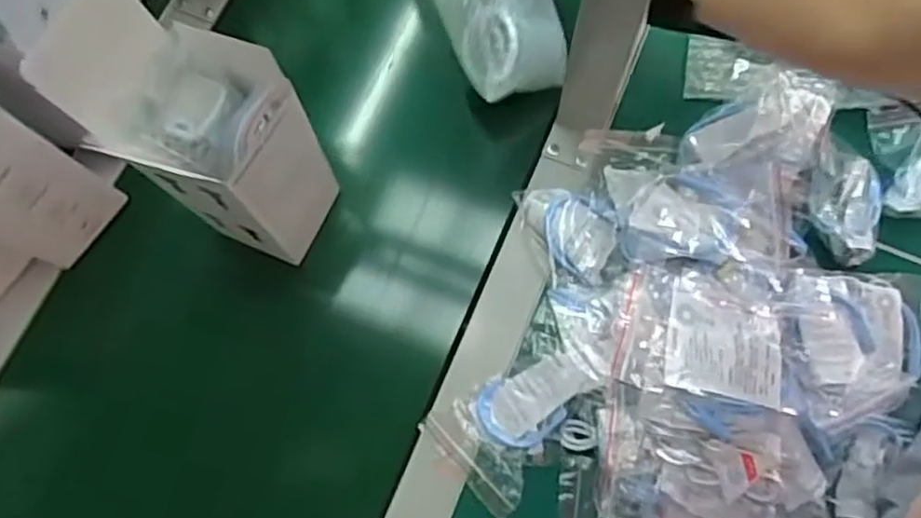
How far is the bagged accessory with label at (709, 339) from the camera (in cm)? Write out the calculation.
Edges: (613, 335), (783, 335)
Physical size ≈ 11.8 cm
Apparent size = 783 − 613 = 170 px
Focal length ≈ 720 px
Distance from the camera = focal length × physical size ÷ apparent size = 720 × 11.8 ÷ 170 = 50.0 cm
